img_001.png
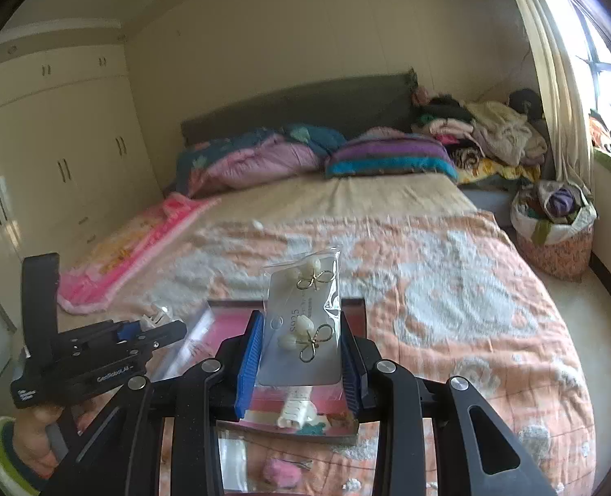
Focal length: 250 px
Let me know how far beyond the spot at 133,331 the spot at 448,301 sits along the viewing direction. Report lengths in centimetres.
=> 18.8 centimetres.
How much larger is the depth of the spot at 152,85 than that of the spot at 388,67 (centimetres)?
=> 35.7 centimetres.
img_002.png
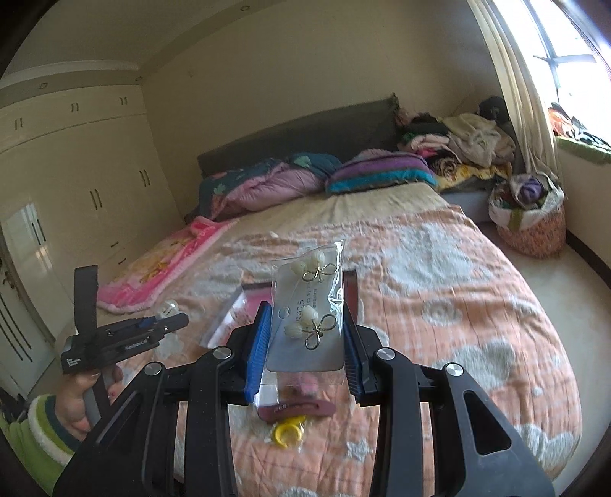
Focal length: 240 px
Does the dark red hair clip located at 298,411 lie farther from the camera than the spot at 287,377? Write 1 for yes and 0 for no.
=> 0
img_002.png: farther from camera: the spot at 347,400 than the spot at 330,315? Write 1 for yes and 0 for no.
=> 1
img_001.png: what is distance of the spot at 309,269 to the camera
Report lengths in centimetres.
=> 13.3 centimetres.
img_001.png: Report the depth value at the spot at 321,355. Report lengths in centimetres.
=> 10.5 centimetres.
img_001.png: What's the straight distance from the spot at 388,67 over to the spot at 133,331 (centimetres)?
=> 229.5 centimetres.
